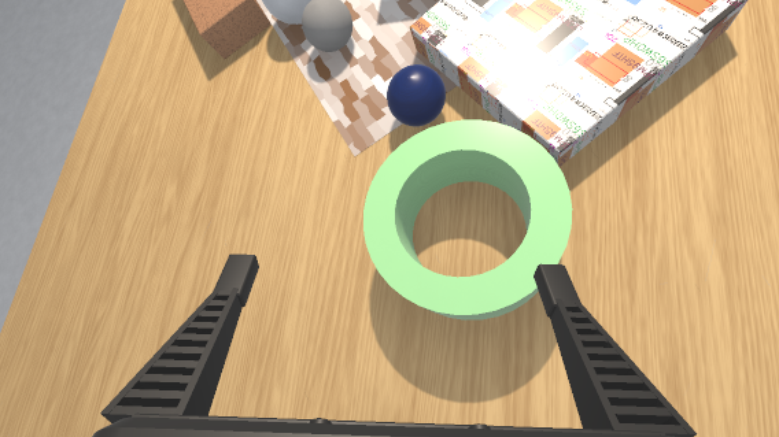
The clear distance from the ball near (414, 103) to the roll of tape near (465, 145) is 1 inch.
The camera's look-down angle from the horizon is 66°.
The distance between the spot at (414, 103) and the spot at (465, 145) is 2 inches.
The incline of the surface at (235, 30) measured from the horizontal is 90°.
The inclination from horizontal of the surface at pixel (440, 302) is 0°.
